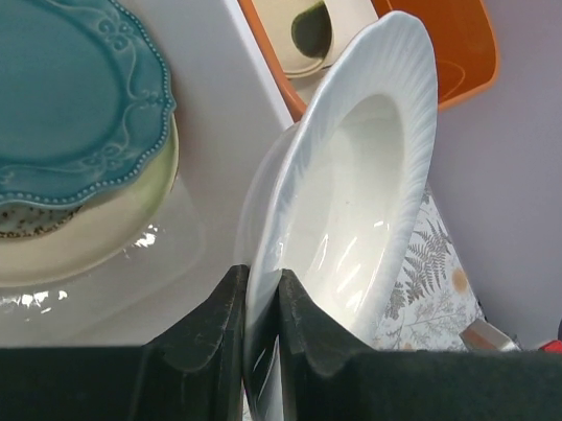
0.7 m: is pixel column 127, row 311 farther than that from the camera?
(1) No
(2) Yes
(1)
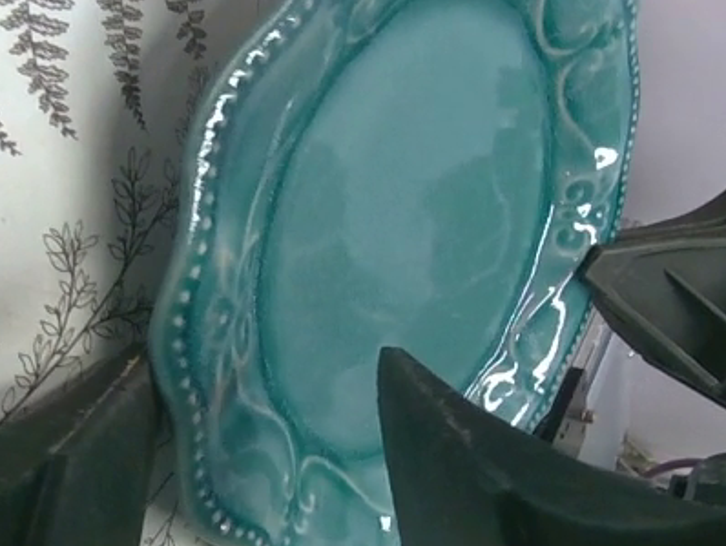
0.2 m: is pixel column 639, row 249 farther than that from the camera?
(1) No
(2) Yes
(2)
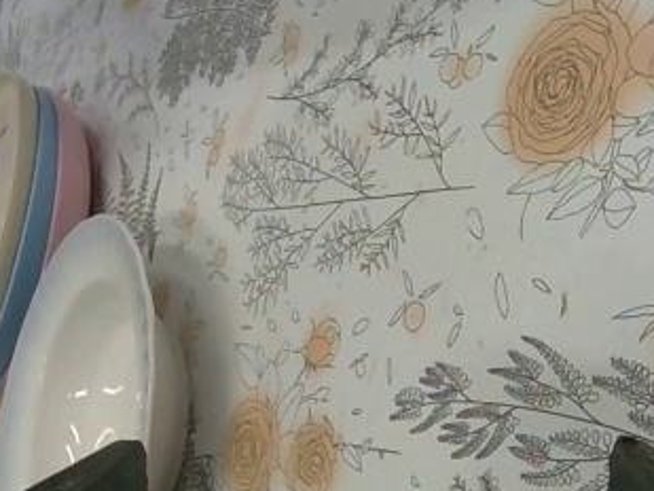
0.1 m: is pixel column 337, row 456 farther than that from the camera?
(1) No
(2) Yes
(2)
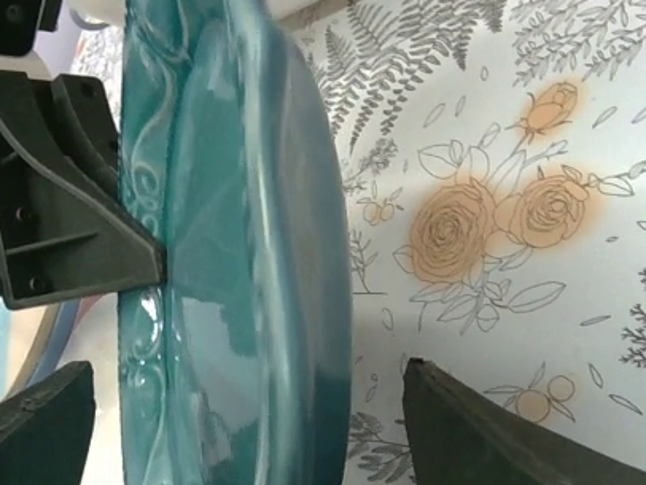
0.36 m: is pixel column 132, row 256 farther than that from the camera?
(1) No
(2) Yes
(1)
